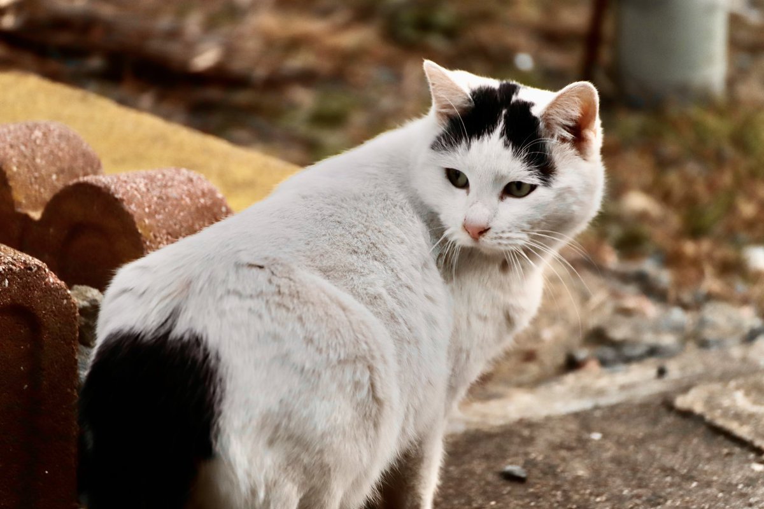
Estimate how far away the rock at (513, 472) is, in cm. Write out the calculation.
Endpoints: (499, 471), (527, 476)
Physical size: about 8.4 cm
Size in pixels = sqrt((527 - 499)^2 + (476 - 471)^2) = 28 px
Focal length: about 880 px
Depth = focal length * physical size / size in pixels = 880 * 8.4 / 28 = 264.0 cm
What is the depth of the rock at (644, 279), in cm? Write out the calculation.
Endpoints: (617, 263), (670, 295)
Physical size: about 33.0 cm
Size in pixels = sqrt((670 - 617)^2 + (295 - 263)^2) = 62 px
Depth = focal length * physical size / size in pixels = 880 * 33.0 / 62 = 468.4 cm
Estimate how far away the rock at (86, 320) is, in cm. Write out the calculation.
Endpoints: (90, 286), (80, 344)
Physical size: about 15.5 cm
Size in pixels = sqrt((90 - 80)^2 + (344 - 286)^2) = 59 px
Depth = focal length * physical size / size in pixels = 880 * 15.5 / 59 = 231.2 cm
